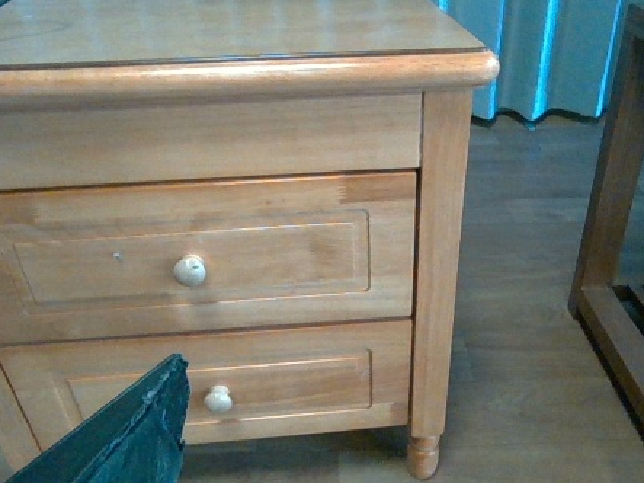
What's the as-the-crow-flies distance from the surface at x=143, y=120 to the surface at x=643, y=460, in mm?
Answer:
Roughly 666 millimetres.
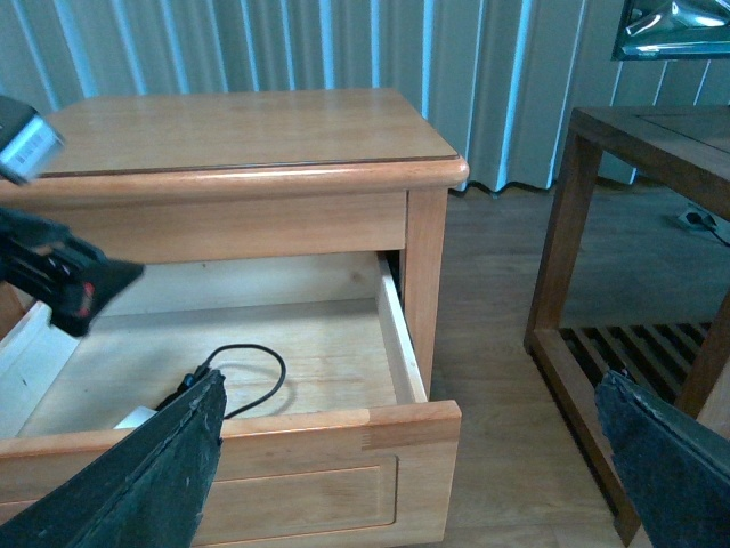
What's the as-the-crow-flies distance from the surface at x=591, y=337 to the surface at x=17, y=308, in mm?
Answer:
Roughly 909 millimetres.
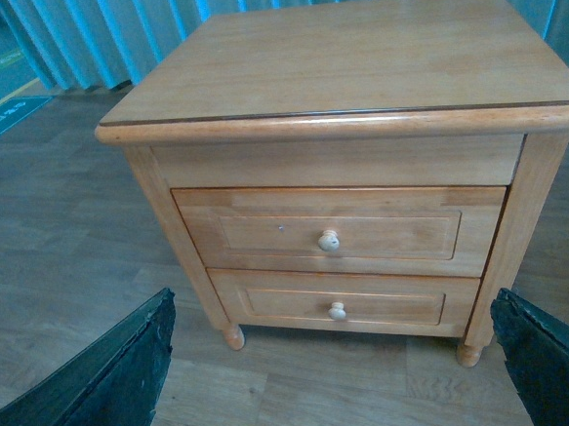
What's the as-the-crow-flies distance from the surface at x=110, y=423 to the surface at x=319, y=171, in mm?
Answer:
Roughly 352 millimetres.
